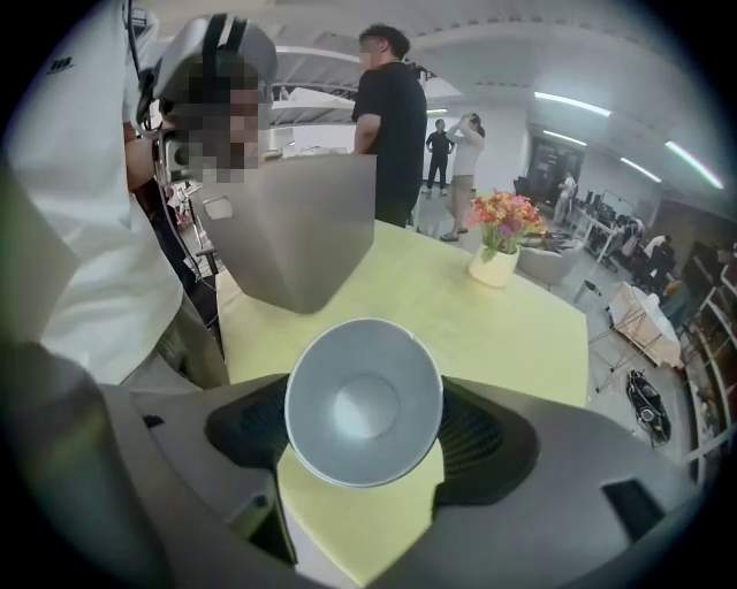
Where in the image do you see a grey box, and how far from the camera (in cm)?
=> (294, 230), 20.6 centimetres
